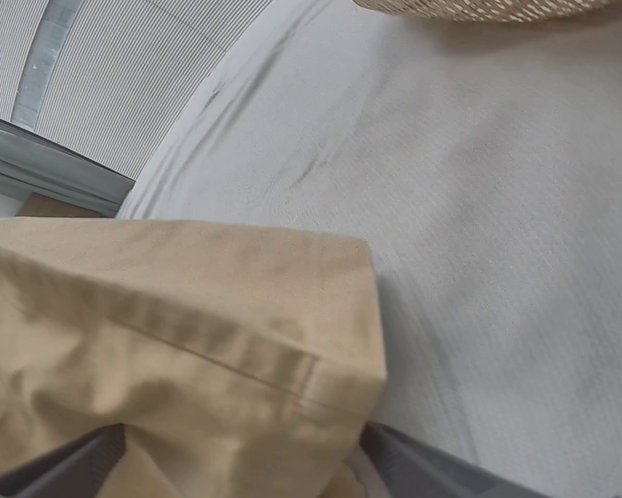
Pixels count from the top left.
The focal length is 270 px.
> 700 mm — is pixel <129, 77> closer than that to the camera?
no
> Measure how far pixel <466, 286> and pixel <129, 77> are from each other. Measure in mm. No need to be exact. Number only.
1342
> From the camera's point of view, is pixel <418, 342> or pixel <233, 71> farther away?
pixel <233, 71>
